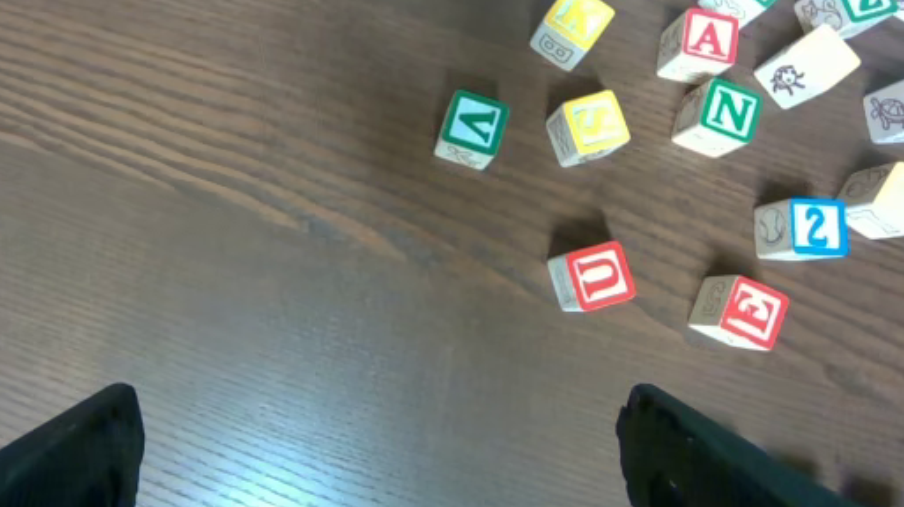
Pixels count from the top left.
Which way should the wooden cube at x=592, y=280 be pushed to move it toward the middle of the photo, right or left? left
If the wooden cube at x=592, y=280 were pushed directly away from the centre of the photo, which way would it move in the image, left or right? right
If detections are sorted by top-left-origin y in ascending order, which comes first, the yellow block at x=580, y=14 or the wooden cube at x=592, y=280? the yellow block
